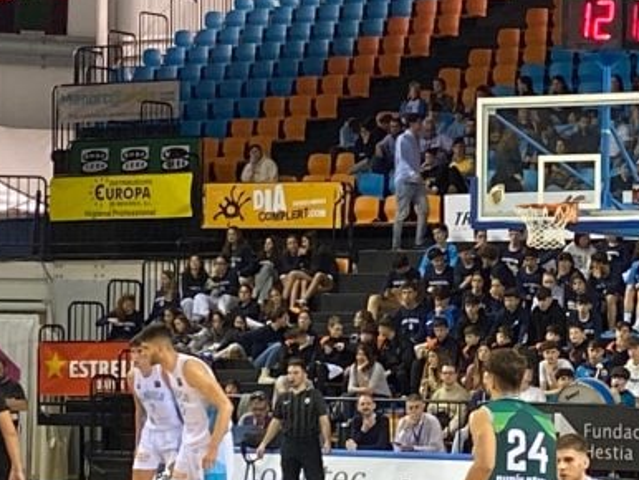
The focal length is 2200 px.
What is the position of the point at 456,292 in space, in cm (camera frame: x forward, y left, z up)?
(2624, -163, -62)

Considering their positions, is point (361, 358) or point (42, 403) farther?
point (42, 403)

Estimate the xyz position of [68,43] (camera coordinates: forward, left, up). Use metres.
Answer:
(40.46, 4.60, 3.60)

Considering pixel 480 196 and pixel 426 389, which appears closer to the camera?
pixel 480 196

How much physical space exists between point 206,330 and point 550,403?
21.5ft

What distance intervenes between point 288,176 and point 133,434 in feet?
20.7

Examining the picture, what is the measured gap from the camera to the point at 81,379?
29.2 metres

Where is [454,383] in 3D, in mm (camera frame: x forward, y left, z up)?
(23593, -1452, -1541)

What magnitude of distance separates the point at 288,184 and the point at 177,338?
11.2 feet

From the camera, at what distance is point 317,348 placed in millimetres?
26067

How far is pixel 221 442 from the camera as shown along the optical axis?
15154 mm

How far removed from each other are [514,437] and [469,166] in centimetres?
1820

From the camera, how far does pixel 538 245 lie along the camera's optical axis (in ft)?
59.8

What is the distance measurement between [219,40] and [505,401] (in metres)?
26.3

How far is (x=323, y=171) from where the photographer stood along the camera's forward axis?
31.9 m

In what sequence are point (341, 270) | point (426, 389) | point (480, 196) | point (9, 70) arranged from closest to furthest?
point (480, 196) < point (426, 389) < point (341, 270) < point (9, 70)

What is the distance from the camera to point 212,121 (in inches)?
1344

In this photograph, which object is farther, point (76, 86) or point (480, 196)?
point (76, 86)

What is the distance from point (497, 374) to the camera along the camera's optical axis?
10.1 m

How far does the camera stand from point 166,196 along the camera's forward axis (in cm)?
3130

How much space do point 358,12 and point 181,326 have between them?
898 centimetres

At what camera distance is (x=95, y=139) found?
32.6 metres

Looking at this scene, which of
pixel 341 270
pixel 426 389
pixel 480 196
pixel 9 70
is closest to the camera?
pixel 480 196
